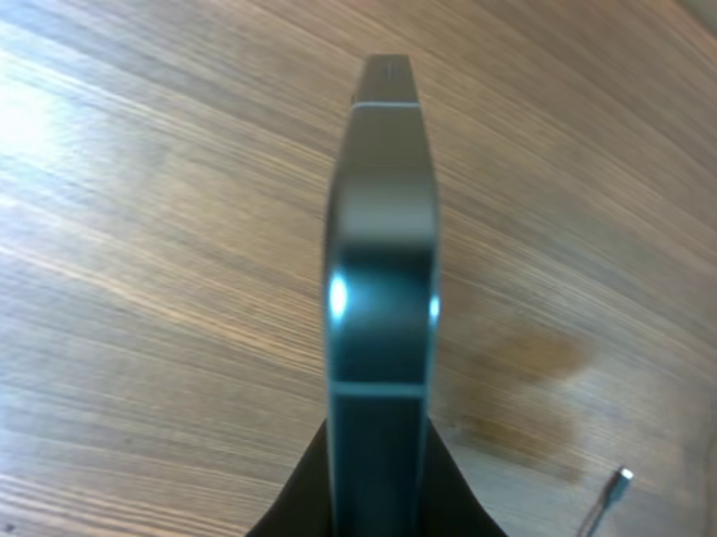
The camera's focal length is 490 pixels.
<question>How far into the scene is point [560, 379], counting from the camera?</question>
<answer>Approx. 15.8 inches</answer>
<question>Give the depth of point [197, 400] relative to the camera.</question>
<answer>Approx. 12.8 inches</answer>
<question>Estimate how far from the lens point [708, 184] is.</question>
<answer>Approx. 16.5 inches</answer>
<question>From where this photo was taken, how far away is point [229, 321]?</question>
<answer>Approx. 12.7 inches</answer>
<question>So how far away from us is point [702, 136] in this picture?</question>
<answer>Approx. 16.1 inches</answer>
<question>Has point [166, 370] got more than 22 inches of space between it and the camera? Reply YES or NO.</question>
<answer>NO</answer>
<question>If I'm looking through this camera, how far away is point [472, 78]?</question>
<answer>Approx. 13.7 inches</answer>
